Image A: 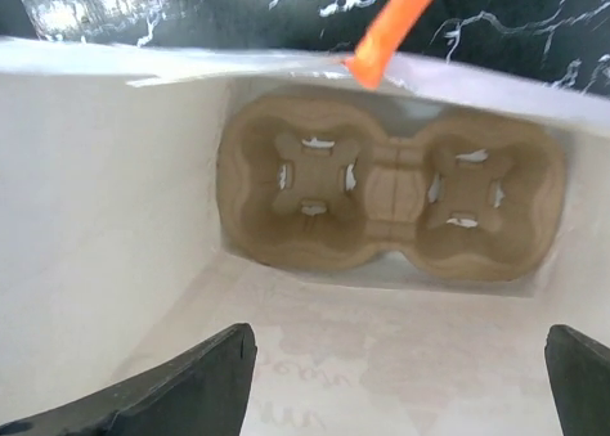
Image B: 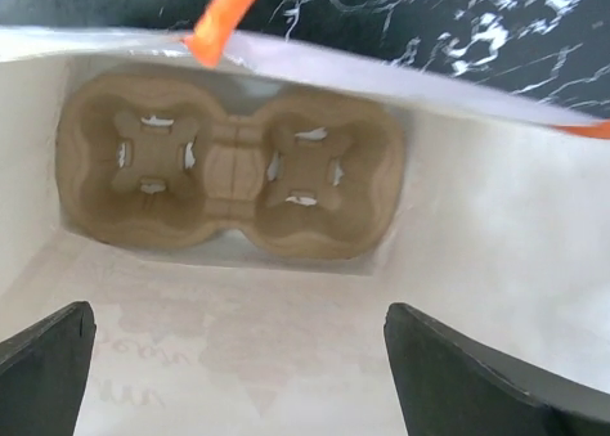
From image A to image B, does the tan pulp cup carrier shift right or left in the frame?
Left.
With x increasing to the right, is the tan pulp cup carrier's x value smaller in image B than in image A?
Yes.
